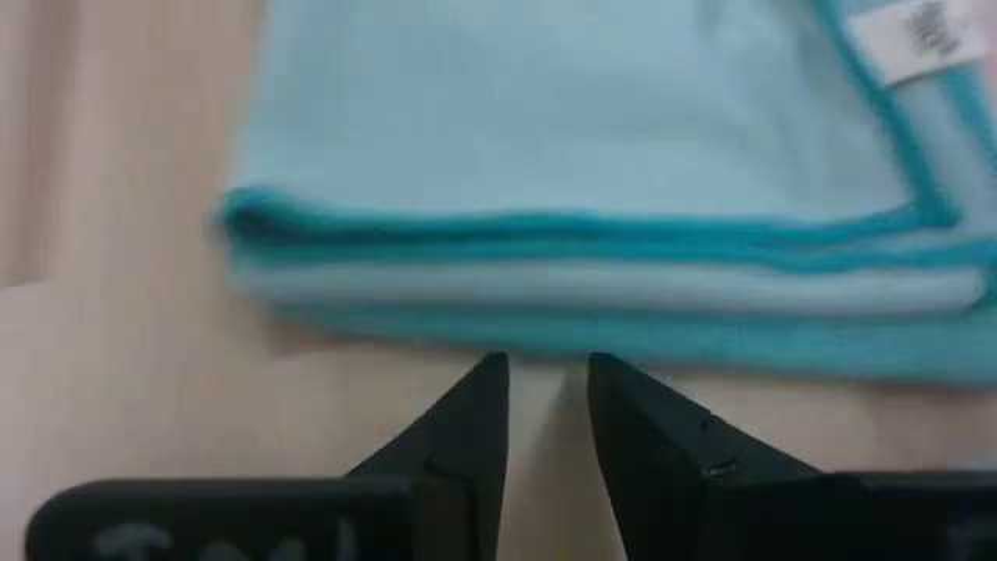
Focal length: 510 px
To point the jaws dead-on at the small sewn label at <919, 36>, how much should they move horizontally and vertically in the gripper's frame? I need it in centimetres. 10.5 centimetres to the right, 7.1 centimetres up
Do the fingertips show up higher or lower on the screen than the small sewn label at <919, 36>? lower
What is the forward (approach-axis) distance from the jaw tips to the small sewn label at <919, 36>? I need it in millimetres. ~58 millimetres
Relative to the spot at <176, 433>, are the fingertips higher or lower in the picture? higher
